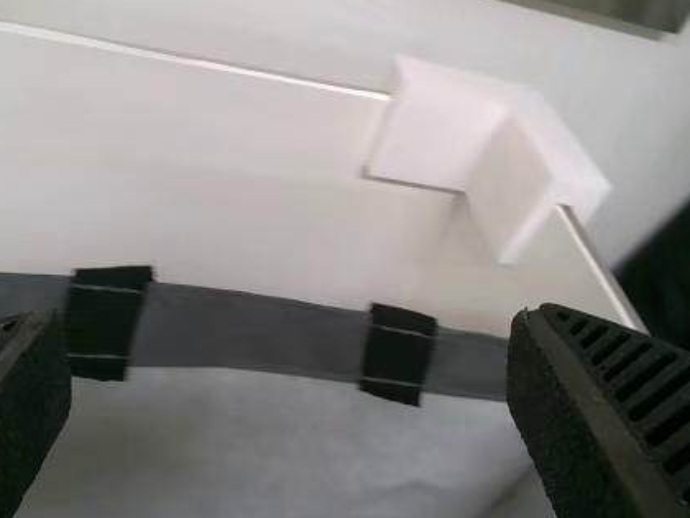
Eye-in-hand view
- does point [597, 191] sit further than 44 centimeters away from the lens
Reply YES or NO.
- NO
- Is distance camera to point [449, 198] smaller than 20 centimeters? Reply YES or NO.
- NO
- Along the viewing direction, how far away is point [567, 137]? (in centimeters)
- about 36.2 centimeters
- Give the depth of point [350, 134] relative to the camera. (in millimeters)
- about 375 millimeters
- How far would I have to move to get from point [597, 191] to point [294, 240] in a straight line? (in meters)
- about 0.188 meters
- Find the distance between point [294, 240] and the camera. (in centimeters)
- about 42.7 centimeters
